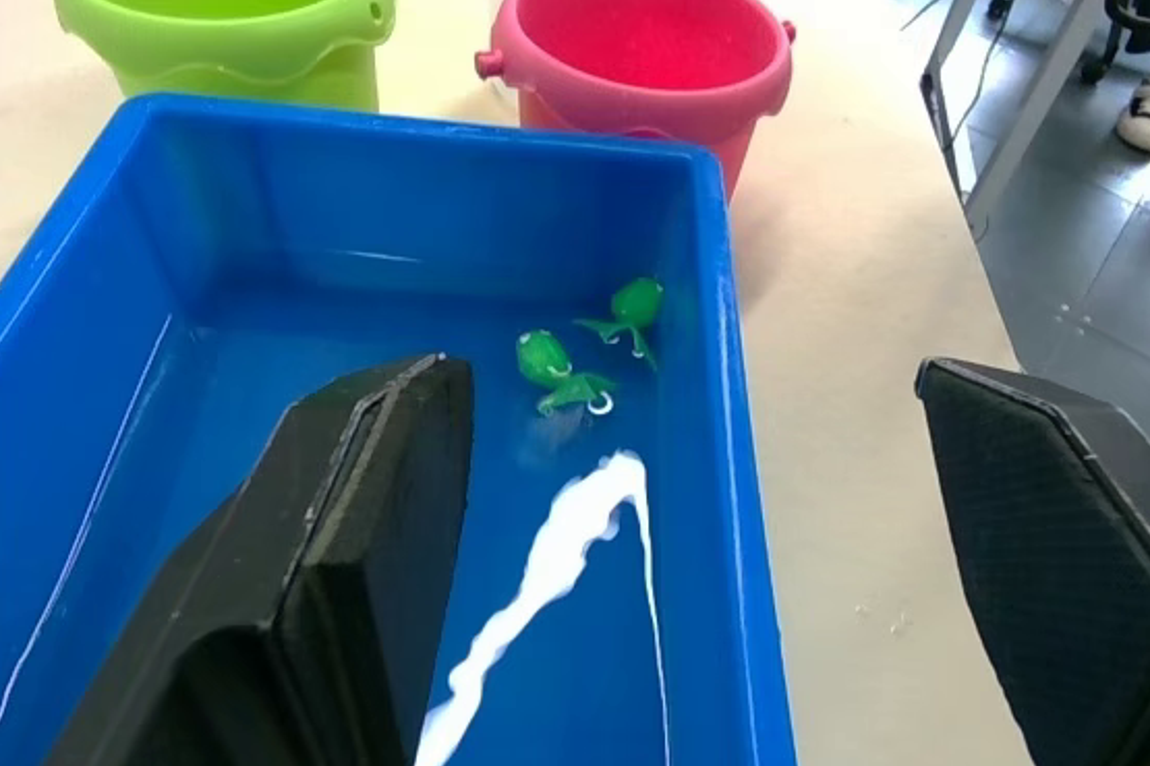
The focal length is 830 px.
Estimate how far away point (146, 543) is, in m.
0.237
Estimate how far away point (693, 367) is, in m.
0.239
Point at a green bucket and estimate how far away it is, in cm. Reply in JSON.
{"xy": [305, 13], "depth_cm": 27.9}
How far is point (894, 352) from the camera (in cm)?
36.2
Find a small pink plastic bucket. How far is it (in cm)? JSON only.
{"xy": [614, 44], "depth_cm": 35.4}
